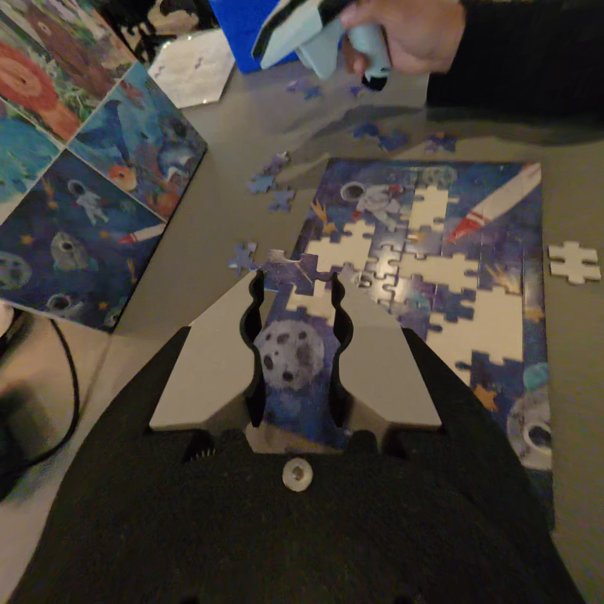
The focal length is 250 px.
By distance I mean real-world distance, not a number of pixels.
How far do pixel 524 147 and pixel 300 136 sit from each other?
25.5cm

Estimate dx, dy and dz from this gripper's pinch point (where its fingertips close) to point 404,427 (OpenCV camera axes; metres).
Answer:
(0.025, 0.046, -0.090)

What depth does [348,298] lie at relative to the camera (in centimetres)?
11.2

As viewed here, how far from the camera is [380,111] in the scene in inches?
13.12

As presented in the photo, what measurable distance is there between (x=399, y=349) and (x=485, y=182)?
26.2 centimetres

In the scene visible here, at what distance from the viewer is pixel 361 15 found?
0.748 feet

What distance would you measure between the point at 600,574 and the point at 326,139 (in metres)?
0.43

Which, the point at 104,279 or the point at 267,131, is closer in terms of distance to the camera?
the point at 104,279

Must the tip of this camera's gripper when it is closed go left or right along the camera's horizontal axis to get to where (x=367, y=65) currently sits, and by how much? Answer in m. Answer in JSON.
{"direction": "right", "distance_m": 0.074}

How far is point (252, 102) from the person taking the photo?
0.41 m

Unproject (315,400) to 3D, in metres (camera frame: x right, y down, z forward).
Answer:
(0.011, 0.078, 0.199)

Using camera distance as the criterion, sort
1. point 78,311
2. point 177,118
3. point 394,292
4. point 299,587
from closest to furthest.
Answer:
point 299,587, point 394,292, point 78,311, point 177,118

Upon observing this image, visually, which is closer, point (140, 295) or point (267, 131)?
point (140, 295)

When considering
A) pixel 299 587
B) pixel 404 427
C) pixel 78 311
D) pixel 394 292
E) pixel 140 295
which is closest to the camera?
pixel 299 587

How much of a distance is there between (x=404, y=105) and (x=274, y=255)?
26.9cm

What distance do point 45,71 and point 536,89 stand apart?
18.36 inches

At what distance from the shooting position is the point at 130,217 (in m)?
0.29

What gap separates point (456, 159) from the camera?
0.894 ft

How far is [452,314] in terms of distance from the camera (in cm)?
20.6

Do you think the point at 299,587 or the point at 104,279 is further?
the point at 104,279

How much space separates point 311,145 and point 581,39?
258 mm

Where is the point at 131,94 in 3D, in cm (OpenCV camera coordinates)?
(-19.7, -24.0, 29.2)

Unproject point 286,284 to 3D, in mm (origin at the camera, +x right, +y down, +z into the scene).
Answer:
(-15, -17, 245)

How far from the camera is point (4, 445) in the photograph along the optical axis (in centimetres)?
20.9

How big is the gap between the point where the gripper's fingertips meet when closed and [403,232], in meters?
0.15

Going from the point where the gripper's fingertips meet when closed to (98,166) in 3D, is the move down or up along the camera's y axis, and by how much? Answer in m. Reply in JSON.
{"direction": "up", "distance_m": 0.127}

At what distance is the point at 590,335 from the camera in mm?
181
